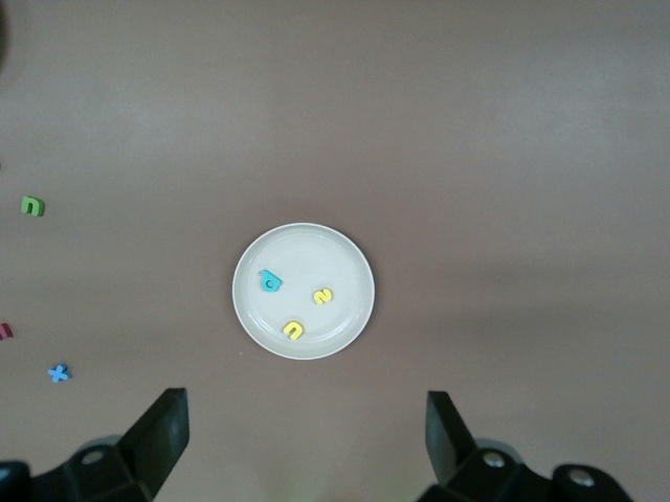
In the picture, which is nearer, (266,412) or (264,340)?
(264,340)

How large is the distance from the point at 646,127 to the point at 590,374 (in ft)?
1.199

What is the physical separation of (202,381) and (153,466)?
53.6 cm

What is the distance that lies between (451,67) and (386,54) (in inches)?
3.45

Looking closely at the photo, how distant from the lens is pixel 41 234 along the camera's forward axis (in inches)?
22.67

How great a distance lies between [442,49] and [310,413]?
55.6 centimetres

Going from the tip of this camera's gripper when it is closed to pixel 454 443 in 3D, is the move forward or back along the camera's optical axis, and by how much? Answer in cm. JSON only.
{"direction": "back", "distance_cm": 5.0}

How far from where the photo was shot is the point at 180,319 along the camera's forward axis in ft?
1.965

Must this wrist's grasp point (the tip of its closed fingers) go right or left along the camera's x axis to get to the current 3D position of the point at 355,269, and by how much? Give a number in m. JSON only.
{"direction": "right", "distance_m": 0.036}

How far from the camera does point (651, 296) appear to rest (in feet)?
1.934

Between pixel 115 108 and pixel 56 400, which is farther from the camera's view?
pixel 56 400

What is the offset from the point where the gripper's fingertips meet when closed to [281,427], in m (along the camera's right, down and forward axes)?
(-0.078, 0.214, 0.467)

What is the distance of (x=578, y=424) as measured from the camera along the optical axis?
24.68 inches

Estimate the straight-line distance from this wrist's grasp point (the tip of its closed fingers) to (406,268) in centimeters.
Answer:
43.5

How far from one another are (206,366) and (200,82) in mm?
408

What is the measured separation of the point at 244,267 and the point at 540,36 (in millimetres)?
501

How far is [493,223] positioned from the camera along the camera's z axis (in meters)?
0.571

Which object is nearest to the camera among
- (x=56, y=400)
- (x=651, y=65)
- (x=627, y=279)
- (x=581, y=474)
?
(x=581, y=474)

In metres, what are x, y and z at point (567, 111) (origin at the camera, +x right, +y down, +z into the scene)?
(0.311, -0.191, 0.543)

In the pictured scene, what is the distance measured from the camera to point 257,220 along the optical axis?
0.571 meters

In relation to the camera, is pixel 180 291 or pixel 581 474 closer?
pixel 581 474

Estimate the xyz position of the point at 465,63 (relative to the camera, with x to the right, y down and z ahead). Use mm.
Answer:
(169, -251, 532)

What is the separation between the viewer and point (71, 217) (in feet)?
1.873

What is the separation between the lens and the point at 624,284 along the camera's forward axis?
58.6cm

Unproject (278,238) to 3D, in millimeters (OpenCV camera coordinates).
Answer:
(-82, -19, 566)

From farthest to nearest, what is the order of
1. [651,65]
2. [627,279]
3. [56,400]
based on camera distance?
[56,400]
[627,279]
[651,65]

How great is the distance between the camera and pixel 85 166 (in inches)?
21.96
